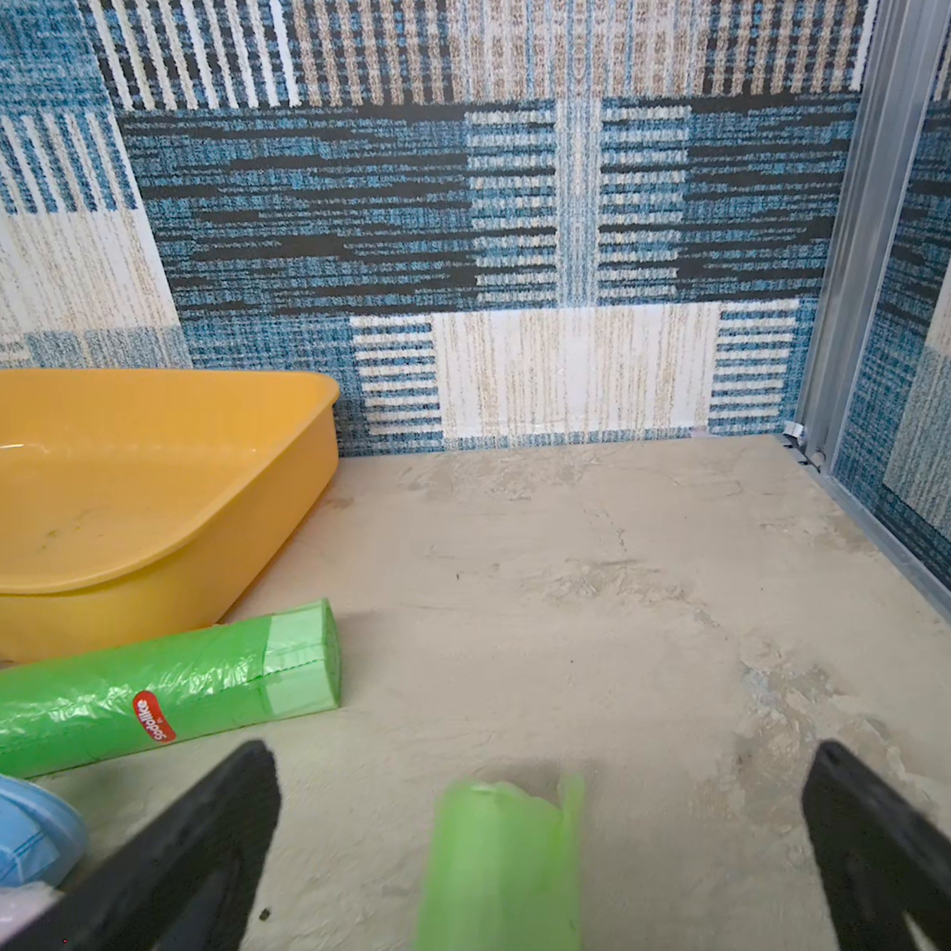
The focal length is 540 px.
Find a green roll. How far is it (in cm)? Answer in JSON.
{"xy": [497, 866], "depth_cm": 16.4}
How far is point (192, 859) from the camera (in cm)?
7.4
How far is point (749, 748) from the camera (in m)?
0.244
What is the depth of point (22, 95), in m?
0.388
